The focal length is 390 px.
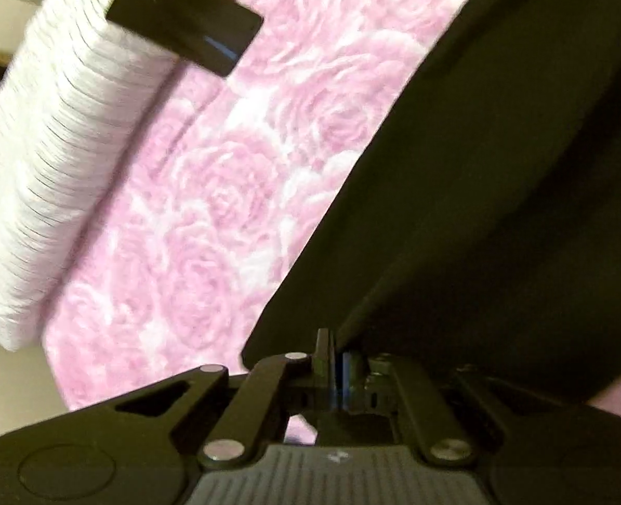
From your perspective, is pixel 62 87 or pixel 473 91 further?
pixel 62 87

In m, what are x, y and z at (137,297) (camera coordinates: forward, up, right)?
(0.442, -0.054, -0.214)

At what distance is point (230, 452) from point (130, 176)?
18.32 inches

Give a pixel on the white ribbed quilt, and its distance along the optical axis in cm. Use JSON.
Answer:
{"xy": [65, 137], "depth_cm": 38.3}

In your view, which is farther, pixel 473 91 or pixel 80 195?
pixel 80 195

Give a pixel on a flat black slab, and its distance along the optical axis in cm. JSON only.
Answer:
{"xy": [185, 32], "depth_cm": 33.0}

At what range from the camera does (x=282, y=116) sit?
1.025ft

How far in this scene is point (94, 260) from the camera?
20.04 inches

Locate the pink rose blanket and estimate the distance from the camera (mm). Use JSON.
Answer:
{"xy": [241, 184], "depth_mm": 339}

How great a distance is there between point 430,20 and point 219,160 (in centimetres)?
22.5

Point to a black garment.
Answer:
(543, 184)

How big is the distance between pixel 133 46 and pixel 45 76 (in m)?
0.182

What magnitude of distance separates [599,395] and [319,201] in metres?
0.237

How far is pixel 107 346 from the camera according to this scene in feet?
1.623

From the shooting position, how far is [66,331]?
0.578m

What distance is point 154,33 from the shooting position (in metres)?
0.324

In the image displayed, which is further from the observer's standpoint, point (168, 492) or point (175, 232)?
point (175, 232)

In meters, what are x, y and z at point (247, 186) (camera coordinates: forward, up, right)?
(0.335, 0.057, -0.056)

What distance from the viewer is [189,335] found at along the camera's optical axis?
1.258 feet

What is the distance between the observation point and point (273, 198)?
1.038ft

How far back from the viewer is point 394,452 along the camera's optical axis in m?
0.061
